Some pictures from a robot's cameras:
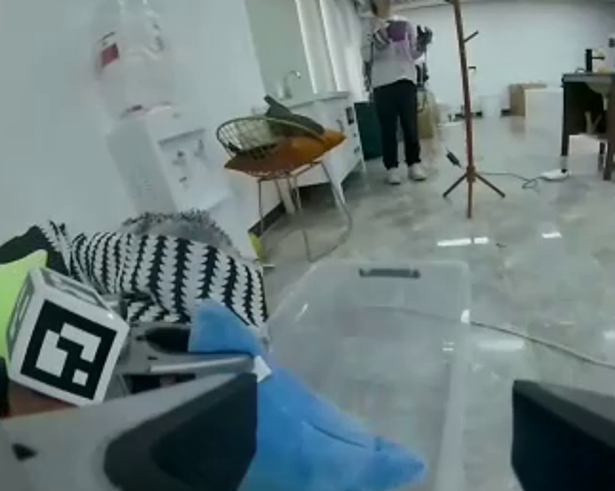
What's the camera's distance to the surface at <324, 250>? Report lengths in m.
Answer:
1.57
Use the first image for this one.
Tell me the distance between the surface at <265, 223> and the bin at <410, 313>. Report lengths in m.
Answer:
1.48
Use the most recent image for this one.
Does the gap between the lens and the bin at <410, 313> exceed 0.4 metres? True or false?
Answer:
true
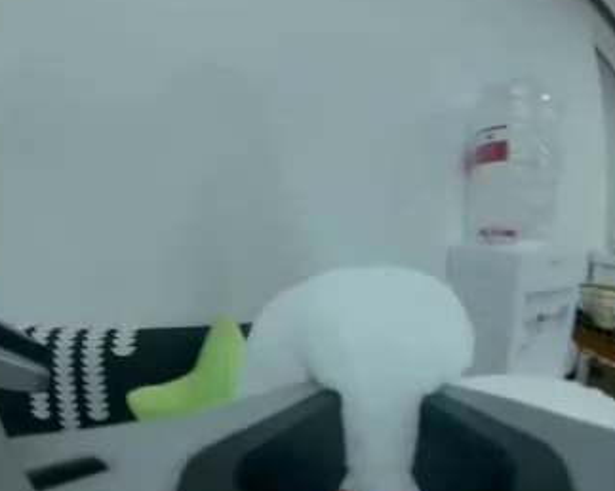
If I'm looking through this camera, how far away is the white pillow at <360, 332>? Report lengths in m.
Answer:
0.09
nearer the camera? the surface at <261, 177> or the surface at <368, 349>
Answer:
surface at <368, 349>
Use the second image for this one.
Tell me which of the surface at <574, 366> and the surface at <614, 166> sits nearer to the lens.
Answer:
surface at <574, 366>
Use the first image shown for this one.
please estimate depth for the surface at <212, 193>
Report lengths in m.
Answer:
1.22
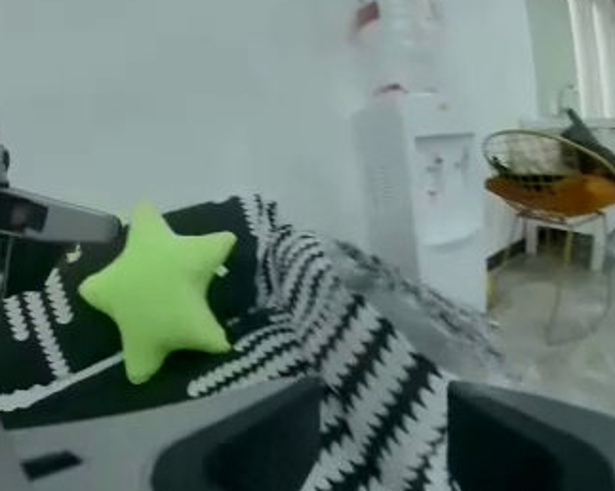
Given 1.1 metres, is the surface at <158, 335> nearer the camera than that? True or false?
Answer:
true
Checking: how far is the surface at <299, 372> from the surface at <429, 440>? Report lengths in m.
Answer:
0.25
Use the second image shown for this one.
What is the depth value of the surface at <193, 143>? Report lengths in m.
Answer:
0.61
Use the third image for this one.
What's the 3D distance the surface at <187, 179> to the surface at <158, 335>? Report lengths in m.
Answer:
0.40
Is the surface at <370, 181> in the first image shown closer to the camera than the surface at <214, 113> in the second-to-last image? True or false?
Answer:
false
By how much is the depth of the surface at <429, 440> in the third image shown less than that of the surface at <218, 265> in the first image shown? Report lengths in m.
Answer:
0.40
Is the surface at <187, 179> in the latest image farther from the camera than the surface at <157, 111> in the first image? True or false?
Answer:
false
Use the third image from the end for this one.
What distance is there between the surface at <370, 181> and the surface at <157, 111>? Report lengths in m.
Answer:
1.85
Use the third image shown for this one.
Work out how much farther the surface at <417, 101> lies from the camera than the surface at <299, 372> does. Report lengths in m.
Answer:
0.18
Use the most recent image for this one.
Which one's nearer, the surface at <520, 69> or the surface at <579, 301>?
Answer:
surface at <579, 301>
